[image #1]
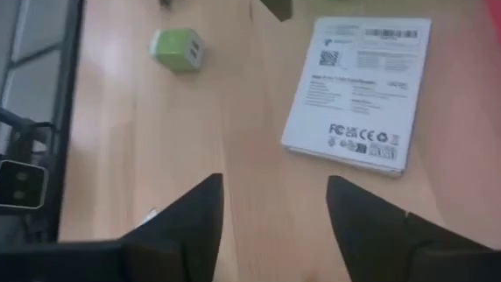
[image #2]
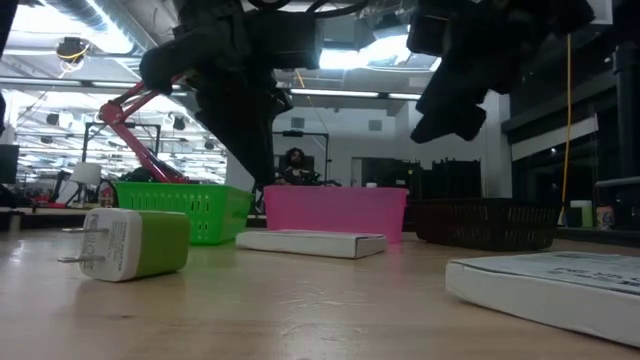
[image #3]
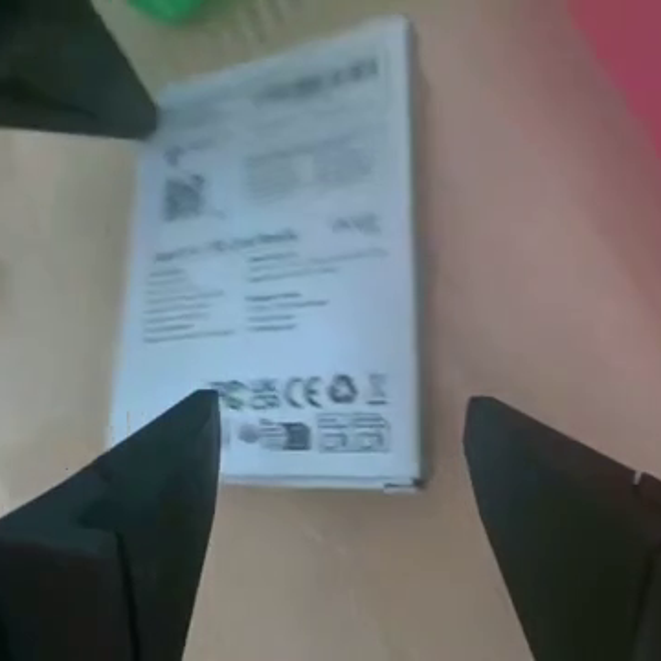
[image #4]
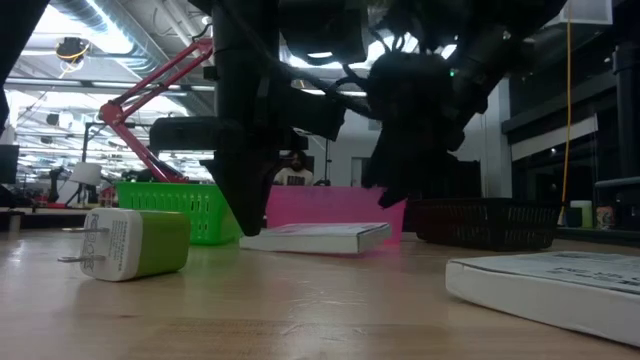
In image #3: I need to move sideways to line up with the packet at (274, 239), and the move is 2 cm to the left.
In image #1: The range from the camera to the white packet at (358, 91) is 20 cm.
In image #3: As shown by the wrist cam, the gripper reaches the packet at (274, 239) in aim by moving up.
